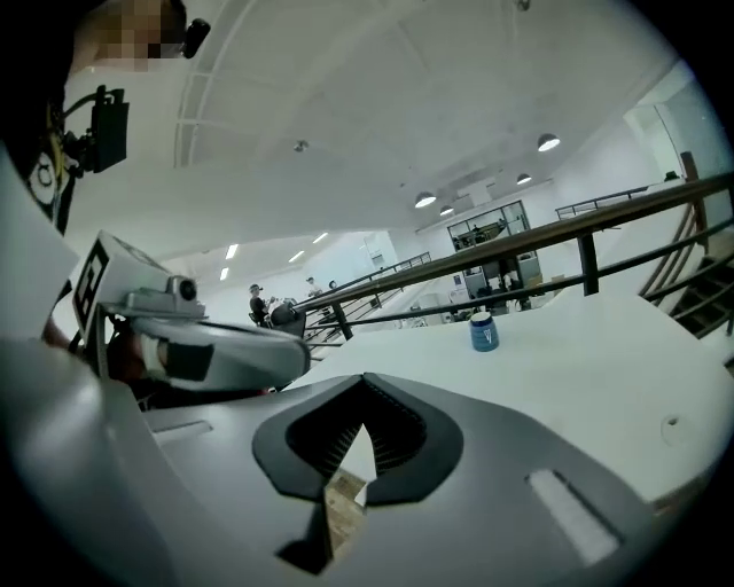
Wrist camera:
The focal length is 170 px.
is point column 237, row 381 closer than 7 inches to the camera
yes
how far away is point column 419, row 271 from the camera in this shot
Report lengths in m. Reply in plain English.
From the viewpoint of this photo, point column 419, row 271 is 0.812 metres away.
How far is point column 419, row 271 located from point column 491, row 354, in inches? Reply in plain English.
The estimated distance from point column 491, row 354 to point column 419, row 271 is 19.6 inches.
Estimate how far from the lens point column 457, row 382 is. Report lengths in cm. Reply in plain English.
In this image, the depth of point column 457, row 382 is roughly 38.1 centimetres.
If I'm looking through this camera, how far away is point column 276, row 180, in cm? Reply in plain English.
Along the camera's viewing axis, point column 276, row 180 is 228.8 centimetres out.
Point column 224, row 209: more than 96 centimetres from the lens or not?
yes
